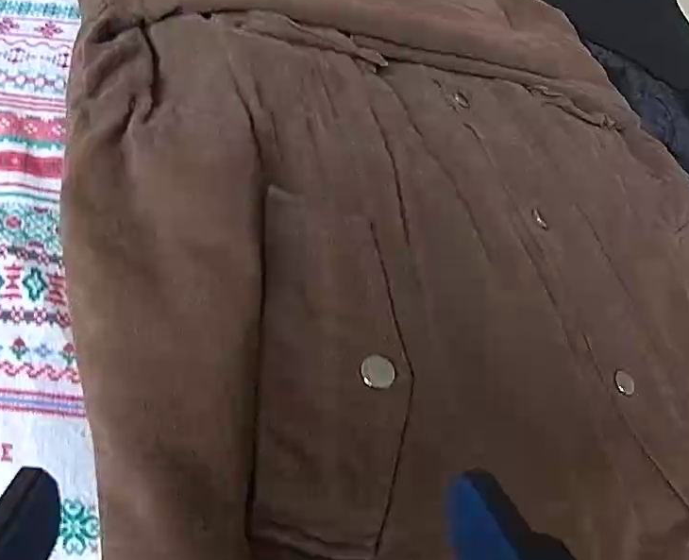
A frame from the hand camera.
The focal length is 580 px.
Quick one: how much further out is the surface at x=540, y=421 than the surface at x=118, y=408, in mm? 82 millimeters
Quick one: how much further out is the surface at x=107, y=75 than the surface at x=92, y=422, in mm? 85 millimeters
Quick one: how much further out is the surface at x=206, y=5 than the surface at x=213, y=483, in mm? 140 millimeters
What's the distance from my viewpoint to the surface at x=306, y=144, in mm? 272 millimeters
